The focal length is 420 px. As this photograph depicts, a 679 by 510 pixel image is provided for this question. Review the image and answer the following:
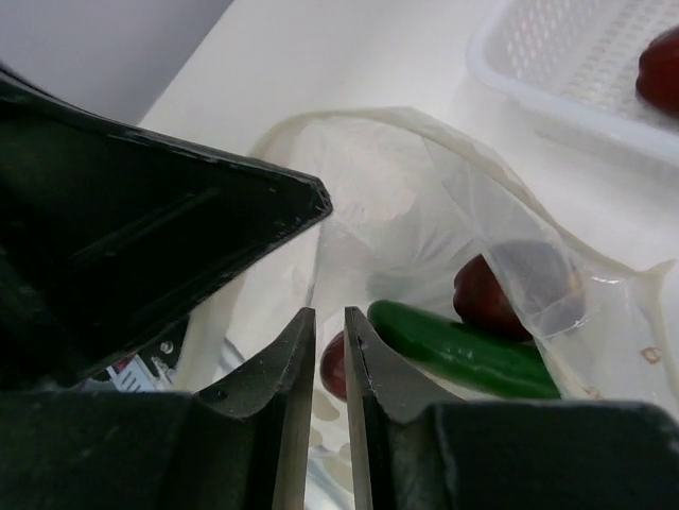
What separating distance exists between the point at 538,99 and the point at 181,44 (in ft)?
1.96

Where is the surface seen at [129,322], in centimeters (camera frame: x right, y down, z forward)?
(-5.4, 1.7, 10.7)

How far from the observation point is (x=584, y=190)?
33.6cm

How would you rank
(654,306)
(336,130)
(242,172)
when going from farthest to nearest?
(336,130), (654,306), (242,172)

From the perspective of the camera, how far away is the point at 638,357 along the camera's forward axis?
29.0 centimetres

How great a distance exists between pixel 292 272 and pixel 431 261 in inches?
5.56

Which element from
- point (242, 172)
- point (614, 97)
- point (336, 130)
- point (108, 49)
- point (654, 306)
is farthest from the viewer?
point (108, 49)

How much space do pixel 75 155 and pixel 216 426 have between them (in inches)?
3.51

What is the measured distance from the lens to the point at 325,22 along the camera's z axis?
1.695 feet

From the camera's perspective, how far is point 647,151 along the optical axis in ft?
0.77

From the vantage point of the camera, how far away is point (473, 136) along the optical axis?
389 mm

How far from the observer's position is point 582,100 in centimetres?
35.4

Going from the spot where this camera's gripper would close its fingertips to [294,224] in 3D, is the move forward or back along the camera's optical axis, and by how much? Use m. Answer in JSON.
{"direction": "back", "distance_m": 0.023}

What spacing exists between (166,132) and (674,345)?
0.61m

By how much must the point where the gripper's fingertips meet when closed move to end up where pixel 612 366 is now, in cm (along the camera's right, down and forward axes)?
(19.8, 5.6, 14.4)

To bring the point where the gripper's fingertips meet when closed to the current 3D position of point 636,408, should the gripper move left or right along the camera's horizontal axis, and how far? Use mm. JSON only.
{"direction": "right", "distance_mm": 29}

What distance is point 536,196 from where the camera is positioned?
0.35 m

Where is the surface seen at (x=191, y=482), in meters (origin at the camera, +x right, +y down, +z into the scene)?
(-0.012, 0.018, 0.033)

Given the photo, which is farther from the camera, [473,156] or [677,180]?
[473,156]

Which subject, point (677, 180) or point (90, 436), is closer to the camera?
point (90, 436)

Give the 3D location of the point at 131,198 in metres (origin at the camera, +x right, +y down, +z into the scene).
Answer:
(-0.053, -0.015, 0.106)

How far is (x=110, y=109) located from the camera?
64.0 cm

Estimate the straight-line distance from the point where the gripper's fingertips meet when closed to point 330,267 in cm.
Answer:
25.9

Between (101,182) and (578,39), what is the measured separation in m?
0.42

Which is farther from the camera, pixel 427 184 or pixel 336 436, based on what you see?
pixel 427 184

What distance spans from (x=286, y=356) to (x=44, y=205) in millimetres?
68

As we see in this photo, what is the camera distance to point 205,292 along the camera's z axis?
0.11m
